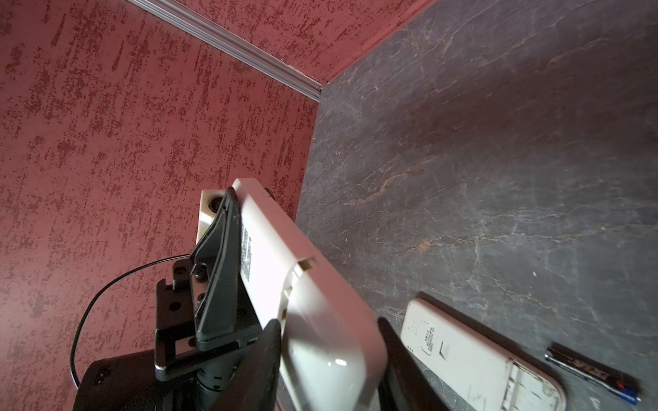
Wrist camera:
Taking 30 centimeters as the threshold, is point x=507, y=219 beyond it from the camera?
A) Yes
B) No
B

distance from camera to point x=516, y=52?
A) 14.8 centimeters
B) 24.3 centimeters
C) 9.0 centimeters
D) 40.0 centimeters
B

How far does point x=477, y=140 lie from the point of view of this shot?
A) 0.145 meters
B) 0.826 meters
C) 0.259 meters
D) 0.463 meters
C

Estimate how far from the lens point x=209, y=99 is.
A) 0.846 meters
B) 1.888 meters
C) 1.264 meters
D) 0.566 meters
D

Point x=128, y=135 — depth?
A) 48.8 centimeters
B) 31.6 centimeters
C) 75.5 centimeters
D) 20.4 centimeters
A

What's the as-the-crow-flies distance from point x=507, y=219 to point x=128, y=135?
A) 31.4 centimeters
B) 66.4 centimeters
B

